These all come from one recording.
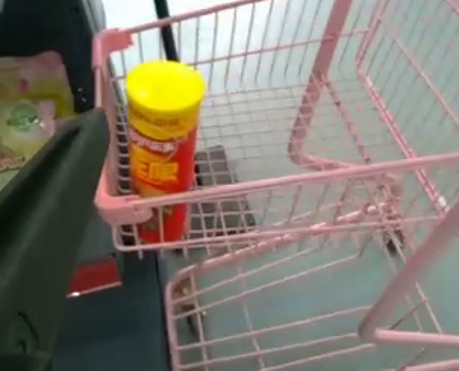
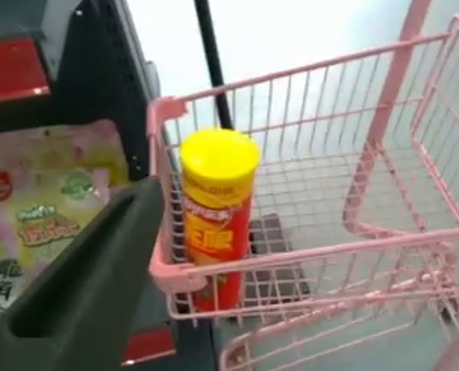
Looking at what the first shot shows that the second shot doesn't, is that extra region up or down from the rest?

down

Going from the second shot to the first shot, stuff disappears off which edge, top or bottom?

top

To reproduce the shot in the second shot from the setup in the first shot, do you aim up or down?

up

